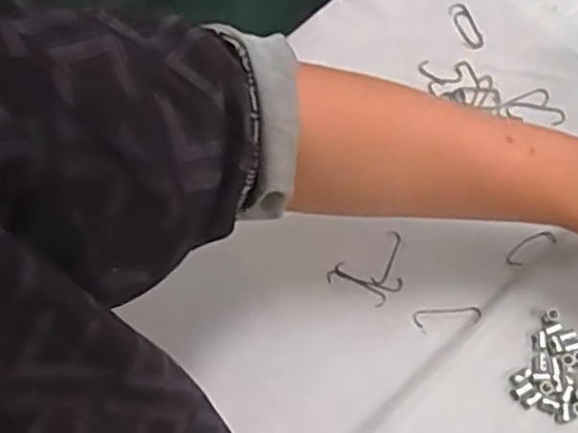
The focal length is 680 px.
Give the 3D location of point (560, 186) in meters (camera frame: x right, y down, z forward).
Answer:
(0.150, -0.016, 0.365)

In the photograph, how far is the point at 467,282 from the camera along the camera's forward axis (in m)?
0.45

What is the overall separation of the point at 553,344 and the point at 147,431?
0.872 ft

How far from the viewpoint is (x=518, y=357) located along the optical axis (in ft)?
1.40

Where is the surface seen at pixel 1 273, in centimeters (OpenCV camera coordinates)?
(-8.3, 1.8, 21.0)

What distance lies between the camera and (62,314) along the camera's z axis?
0.774ft

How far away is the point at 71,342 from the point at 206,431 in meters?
0.12

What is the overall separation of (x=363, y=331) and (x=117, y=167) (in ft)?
0.78

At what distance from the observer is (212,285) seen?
0.46 meters

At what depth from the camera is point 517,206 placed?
0.37 metres

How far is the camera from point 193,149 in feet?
0.95

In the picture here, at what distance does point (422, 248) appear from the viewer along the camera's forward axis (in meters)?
0.47

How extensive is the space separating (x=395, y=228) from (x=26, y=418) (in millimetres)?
291

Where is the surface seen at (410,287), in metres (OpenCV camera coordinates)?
(0.084, 0.050, 0.458)

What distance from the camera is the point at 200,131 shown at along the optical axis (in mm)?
293

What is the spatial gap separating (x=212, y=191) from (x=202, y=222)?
0.60 inches

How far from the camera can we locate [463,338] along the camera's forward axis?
0.44 m

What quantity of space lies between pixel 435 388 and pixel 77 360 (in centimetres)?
25.2
